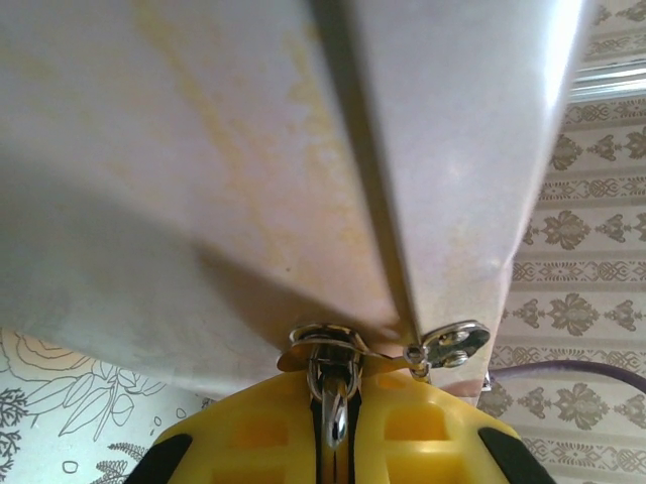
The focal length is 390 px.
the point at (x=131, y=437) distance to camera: 13 centimetres
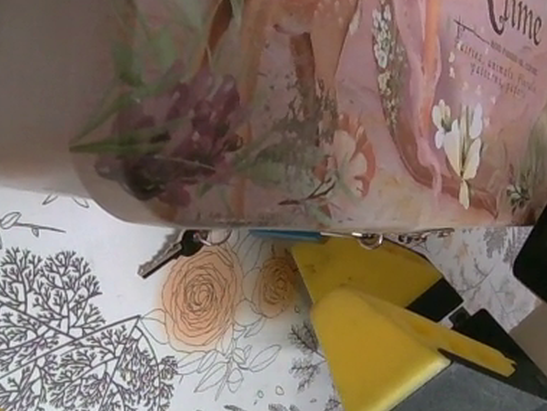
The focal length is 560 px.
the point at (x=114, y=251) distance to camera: 18 centimetres
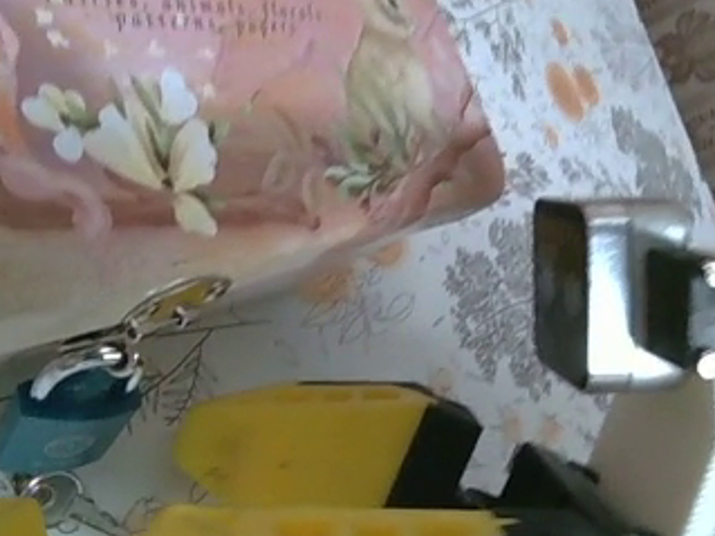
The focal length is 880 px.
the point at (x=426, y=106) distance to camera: 22 centimetres
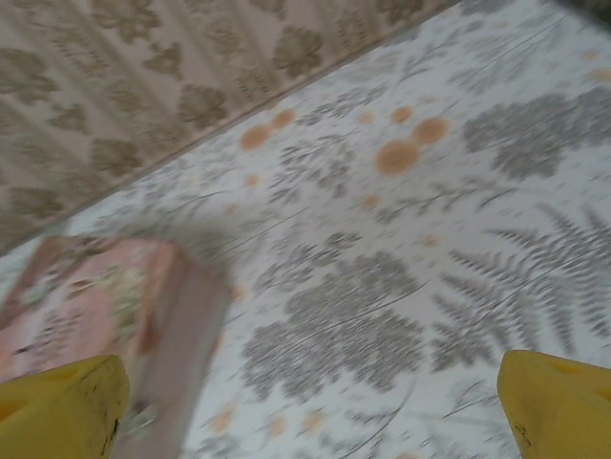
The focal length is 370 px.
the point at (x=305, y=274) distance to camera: 32 centimetres
